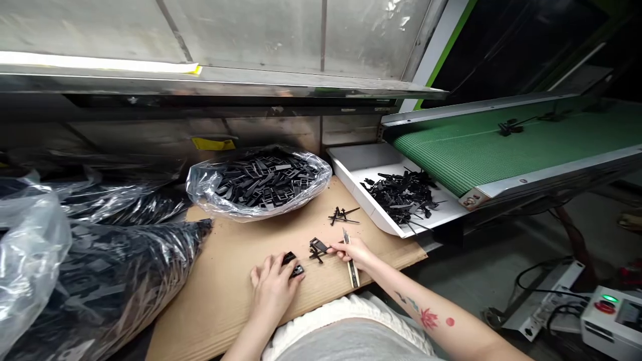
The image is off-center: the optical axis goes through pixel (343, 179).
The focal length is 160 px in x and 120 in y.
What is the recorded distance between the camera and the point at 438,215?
47.4 centimetres

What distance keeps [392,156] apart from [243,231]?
690mm

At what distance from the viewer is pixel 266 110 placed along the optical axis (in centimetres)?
42.4

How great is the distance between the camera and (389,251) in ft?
1.35

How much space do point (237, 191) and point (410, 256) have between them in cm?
46.8

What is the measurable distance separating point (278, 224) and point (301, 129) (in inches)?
15.28

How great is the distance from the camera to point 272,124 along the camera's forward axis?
46.5cm

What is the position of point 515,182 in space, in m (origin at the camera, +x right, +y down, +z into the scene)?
(0.377, 0.008, 0.349)

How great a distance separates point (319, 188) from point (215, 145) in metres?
0.33

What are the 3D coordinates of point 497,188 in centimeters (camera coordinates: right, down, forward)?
(32.7, 2.4, 33.8)

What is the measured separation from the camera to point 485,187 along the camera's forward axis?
13.54 inches

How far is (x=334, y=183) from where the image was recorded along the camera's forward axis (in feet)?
1.97

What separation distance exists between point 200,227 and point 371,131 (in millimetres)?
668

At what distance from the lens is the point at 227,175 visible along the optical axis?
390mm

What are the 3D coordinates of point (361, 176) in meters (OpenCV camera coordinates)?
(0.076, -0.022, 0.655)

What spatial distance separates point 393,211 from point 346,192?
8.12 inches

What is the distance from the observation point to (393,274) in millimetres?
289

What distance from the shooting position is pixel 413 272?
1.06m
